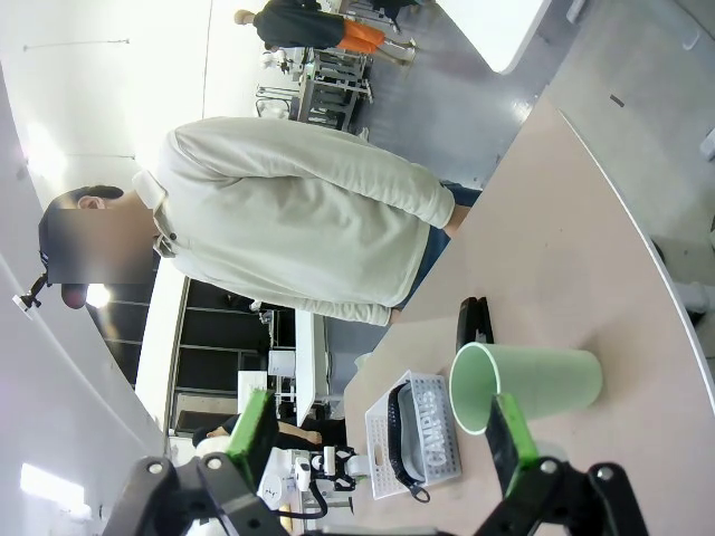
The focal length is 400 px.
Range to the pale green cup? Give it in meters. Answer in JSON.
=> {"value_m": 0.34}
